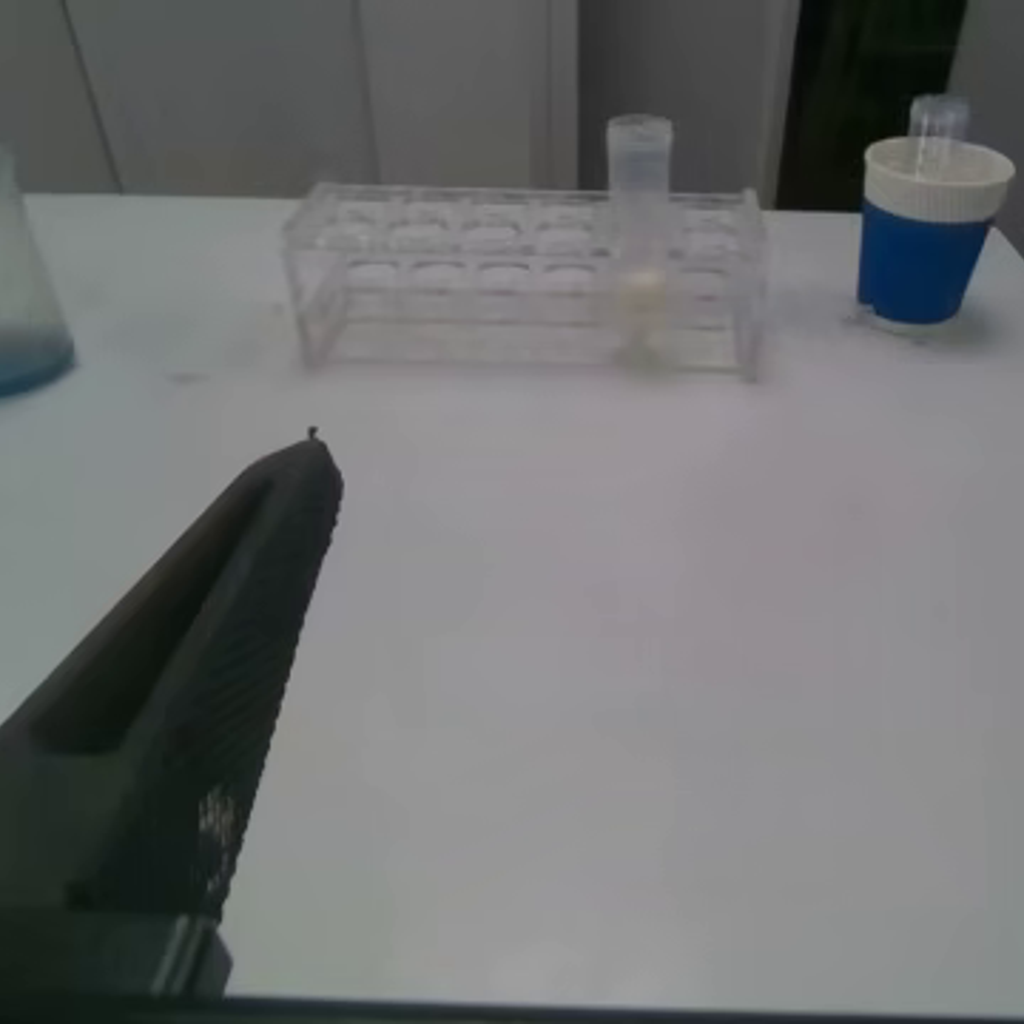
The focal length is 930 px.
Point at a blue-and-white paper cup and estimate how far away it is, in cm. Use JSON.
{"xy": [934, 203], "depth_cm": 47.5}
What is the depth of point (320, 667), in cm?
32.9
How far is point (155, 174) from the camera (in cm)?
137.7
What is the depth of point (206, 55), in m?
1.272
